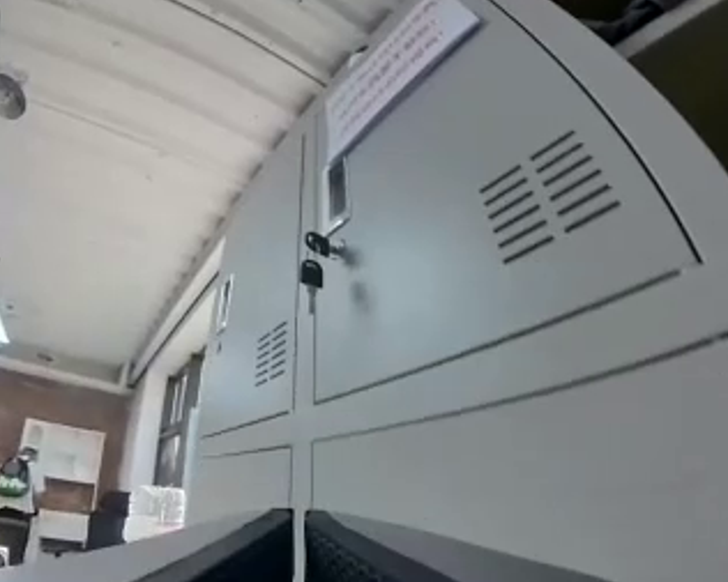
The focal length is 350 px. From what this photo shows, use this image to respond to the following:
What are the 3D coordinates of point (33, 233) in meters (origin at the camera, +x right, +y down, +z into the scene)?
(-2.278, -0.493, 1.807)

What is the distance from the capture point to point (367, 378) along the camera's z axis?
241mm

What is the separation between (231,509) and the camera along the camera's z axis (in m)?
0.315

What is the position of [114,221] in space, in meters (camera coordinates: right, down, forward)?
(-1.592, -0.498, 1.911)

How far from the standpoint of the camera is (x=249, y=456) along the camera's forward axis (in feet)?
1.068

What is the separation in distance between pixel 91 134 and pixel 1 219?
114.3 cm

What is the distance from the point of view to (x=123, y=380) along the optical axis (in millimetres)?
3708

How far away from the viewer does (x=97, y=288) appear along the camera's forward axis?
2.474m

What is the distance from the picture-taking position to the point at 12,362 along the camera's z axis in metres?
2.840

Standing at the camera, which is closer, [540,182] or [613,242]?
[613,242]

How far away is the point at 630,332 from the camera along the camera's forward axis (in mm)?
132

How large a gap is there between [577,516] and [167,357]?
145.53 inches

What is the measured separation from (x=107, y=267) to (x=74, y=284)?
1.509ft

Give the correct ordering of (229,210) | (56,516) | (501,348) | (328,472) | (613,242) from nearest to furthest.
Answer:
(613,242)
(501,348)
(328,472)
(229,210)
(56,516)

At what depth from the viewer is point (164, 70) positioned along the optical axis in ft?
4.122

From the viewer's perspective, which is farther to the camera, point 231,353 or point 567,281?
point 231,353

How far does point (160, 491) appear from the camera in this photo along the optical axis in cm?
118.5

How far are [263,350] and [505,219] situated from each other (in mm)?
286

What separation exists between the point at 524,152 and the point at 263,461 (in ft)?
1.083

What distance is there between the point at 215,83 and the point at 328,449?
165.7cm

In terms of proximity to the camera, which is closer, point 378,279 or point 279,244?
point 378,279

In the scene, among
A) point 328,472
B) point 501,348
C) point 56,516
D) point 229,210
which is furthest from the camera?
point 56,516

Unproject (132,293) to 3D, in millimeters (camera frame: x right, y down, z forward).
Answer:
(-1978, -26, 2601)
